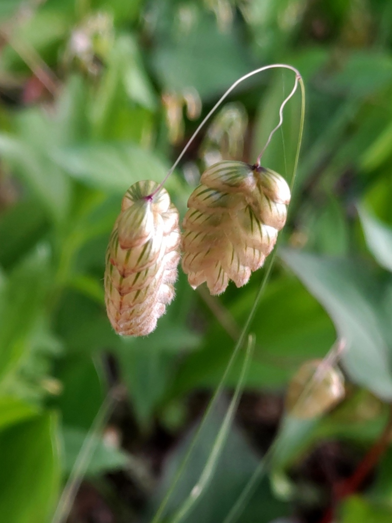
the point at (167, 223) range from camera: 8 centimeters
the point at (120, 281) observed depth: 8 centimeters
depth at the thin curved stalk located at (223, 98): 8 centimeters
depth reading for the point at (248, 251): 8 centimeters
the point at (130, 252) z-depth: 8 centimeters
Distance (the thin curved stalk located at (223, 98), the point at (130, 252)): 2 centimeters
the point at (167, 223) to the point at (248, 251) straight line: 1 centimeter
